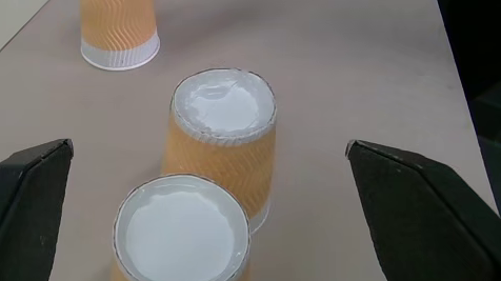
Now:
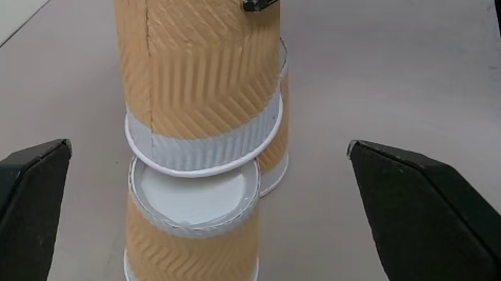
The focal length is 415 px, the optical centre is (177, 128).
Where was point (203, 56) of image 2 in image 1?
moved
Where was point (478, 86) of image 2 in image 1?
[441, 105]
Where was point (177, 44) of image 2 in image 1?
moved
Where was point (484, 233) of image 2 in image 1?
on the gripper
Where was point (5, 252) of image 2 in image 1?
on the gripper
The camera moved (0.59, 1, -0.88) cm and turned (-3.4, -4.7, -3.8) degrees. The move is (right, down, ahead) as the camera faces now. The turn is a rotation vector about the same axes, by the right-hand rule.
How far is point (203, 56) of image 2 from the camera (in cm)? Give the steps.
Match in image 1: it moved, so can't triangulate
Depth by eye ~ 12.7 cm
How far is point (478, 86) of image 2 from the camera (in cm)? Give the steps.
Match in image 1: (441, 105)
Lens distortion: too large to triangulate
Depth by eye ~ 31.6 cm
